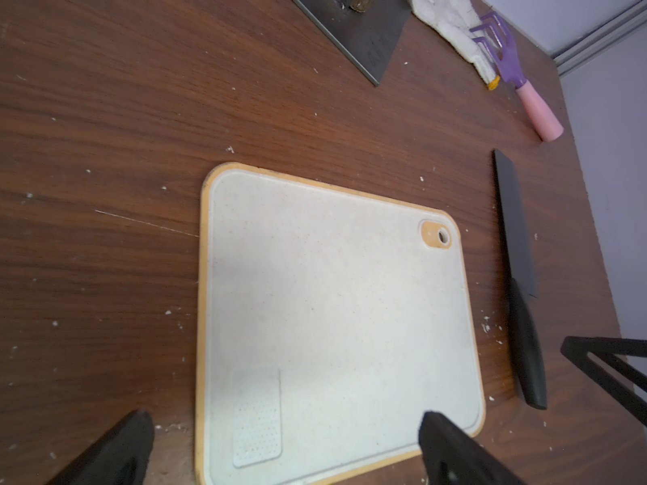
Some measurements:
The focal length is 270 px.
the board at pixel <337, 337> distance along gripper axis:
89 millimetres.
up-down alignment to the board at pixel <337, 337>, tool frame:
Down 49 millimetres.
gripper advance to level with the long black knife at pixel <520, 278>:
215 millimetres.
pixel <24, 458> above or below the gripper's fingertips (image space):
Below.
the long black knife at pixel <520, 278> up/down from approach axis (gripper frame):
Down 78 millimetres.
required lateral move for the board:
Right.
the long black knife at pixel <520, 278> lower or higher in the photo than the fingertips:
Higher.
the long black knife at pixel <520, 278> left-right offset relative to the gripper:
Right 280 millimetres.
